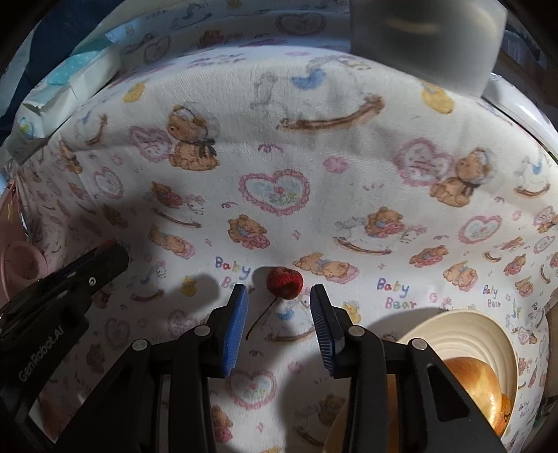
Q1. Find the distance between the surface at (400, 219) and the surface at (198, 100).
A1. Somewhere around 11.3 centimeters.

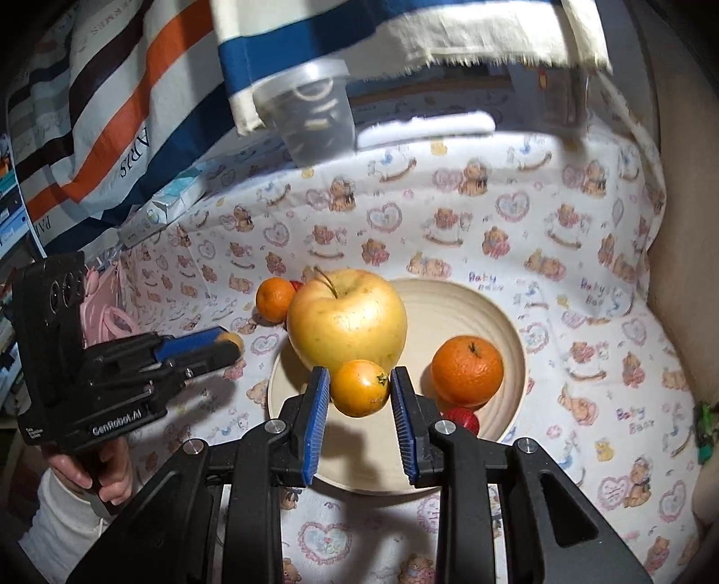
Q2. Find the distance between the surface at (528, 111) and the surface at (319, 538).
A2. Somewhere around 39.7 centimeters.

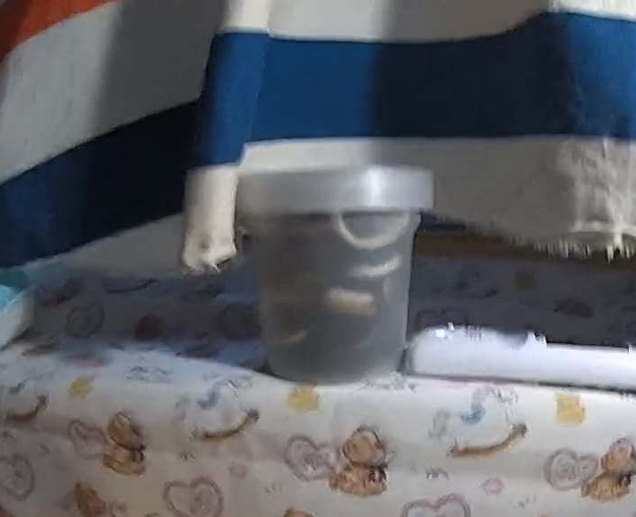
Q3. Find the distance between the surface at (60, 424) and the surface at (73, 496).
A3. Somewhere around 4.7 centimeters.

